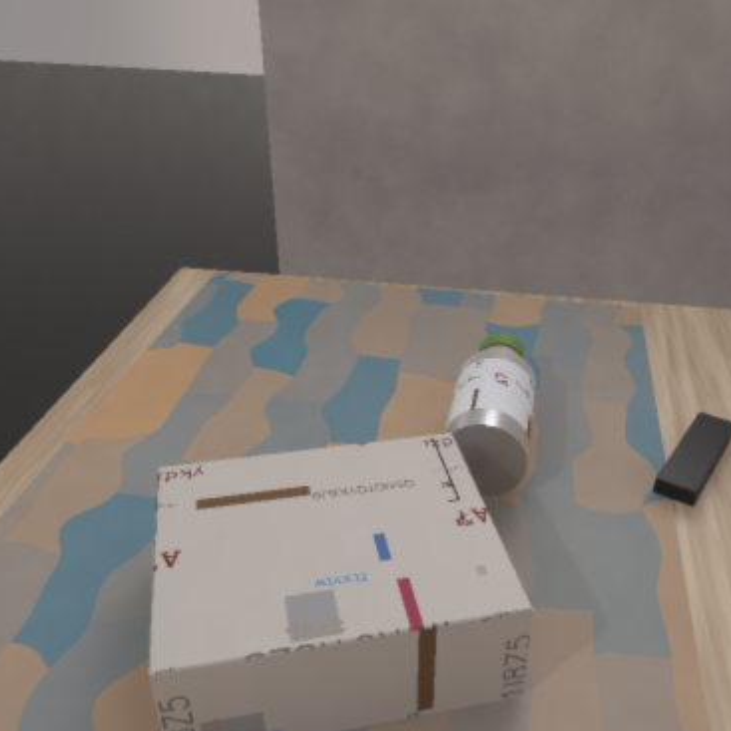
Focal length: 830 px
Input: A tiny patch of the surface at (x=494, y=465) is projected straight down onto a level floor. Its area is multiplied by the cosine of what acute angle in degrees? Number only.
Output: 90
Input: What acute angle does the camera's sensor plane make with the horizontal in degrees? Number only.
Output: 60
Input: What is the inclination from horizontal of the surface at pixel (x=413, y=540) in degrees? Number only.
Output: 0
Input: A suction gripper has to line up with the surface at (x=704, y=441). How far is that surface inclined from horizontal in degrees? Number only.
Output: 0
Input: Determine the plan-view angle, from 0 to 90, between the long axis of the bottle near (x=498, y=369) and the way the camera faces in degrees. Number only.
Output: 13
